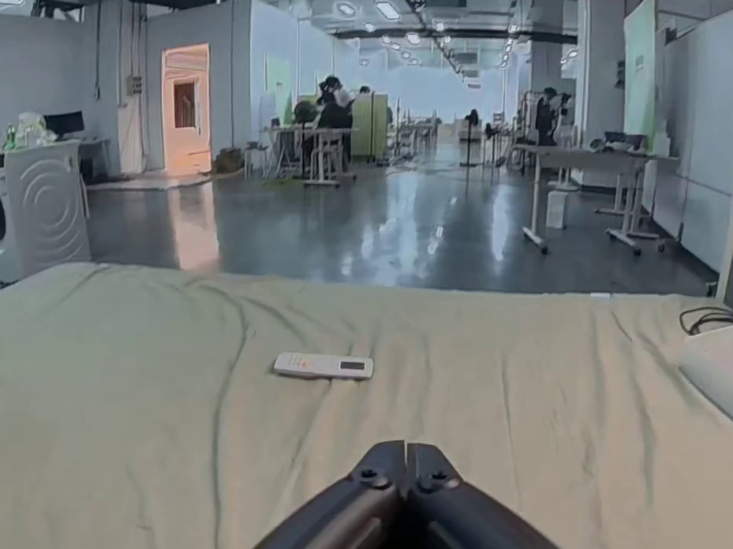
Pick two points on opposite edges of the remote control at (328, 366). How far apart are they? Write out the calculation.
Actual span: about 16.0 cm
Edge pixels: (275, 363), (372, 370)
Span in the image = sqrt((372 - 275)^2 + (370 - 363)^2) = 97 px
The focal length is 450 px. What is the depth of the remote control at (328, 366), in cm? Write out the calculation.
Depth = focal length * actual span / span in the image = 450 * 16.0 / 97 = 74.2 cm
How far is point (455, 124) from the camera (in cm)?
666.7
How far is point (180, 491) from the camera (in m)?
0.43
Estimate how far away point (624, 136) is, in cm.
329.0
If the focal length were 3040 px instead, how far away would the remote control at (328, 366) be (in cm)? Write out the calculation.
Depth = focal length * actual span / span in the image = 3040 * 16.0 / 97 = 501.4 cm
